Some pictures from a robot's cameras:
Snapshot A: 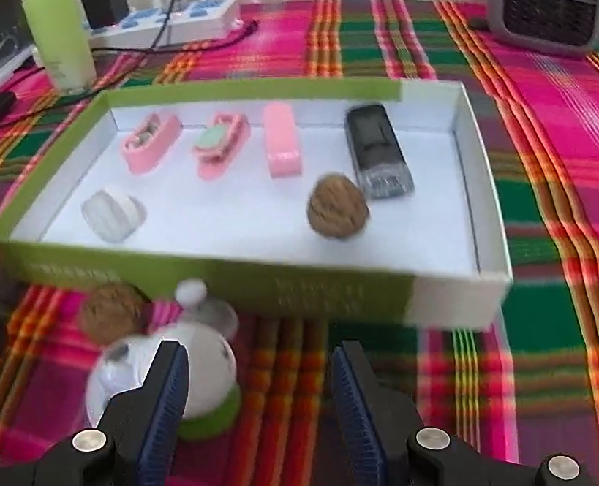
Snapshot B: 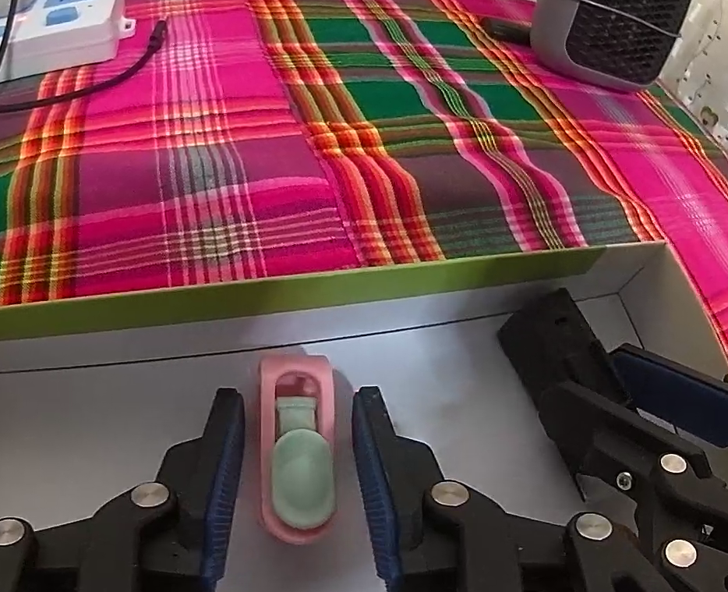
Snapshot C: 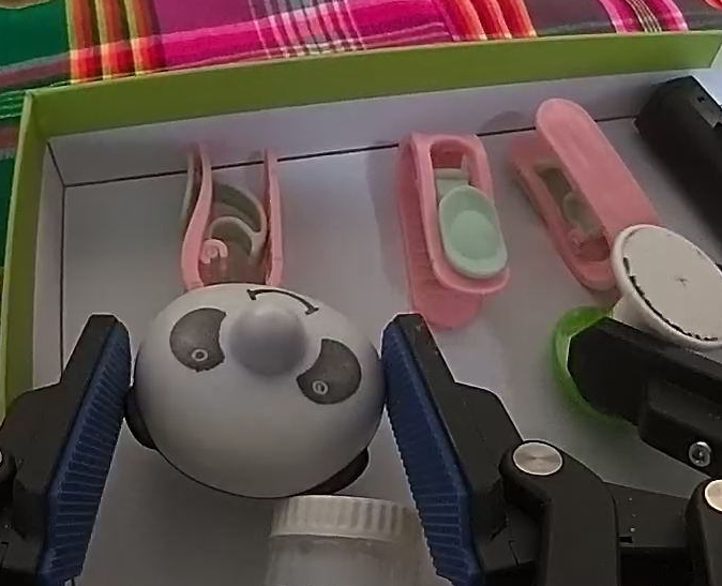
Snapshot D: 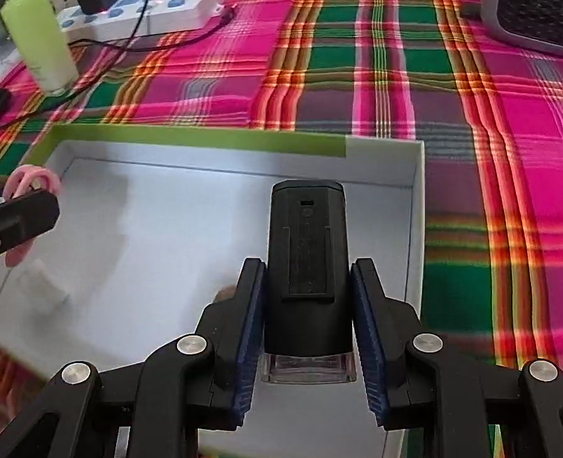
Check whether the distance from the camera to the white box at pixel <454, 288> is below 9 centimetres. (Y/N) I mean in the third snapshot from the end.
N

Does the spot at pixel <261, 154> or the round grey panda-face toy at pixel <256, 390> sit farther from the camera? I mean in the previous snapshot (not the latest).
The spot at pixel <261, 154>

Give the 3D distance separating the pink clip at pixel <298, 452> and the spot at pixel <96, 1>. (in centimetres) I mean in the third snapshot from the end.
~25.5 centimetres

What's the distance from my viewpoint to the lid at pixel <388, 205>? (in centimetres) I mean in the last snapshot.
~19.4 centimetres

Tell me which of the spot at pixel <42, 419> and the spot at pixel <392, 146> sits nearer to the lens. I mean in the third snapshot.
The spot at pixel <42, 419>

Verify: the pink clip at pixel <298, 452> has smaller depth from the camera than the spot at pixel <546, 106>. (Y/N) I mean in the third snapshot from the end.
Y

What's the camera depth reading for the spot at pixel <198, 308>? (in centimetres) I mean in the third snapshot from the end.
~11.2 centimetres

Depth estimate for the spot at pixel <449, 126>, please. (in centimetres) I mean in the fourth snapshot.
~21.5 centimetres

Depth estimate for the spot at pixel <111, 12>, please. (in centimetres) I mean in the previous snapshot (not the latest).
~19.5 centimetres

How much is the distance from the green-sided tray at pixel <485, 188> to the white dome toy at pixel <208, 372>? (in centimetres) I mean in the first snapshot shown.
~14.2 centimetres

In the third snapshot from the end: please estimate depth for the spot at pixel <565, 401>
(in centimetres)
~12.5 centimetres

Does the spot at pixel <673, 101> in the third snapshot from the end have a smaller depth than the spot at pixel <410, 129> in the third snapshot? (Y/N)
N

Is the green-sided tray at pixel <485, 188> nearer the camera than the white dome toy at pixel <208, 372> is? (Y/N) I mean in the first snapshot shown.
N

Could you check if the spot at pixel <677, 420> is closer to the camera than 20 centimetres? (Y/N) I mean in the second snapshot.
Y

